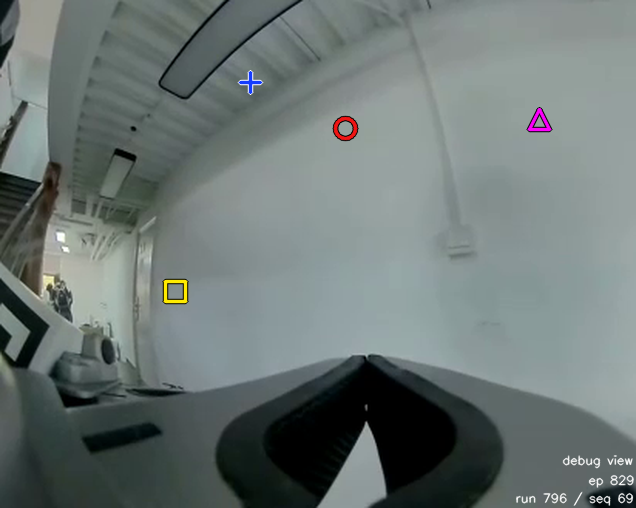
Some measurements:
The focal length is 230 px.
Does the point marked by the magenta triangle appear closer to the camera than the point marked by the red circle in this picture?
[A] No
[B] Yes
[B]
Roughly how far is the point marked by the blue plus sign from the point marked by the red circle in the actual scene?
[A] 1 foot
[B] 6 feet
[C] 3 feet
[C]
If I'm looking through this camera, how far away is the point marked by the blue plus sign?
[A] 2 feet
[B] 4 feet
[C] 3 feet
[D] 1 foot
[B]
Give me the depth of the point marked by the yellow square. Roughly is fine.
6 feet
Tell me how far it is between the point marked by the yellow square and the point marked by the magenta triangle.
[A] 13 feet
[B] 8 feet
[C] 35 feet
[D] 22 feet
[B]
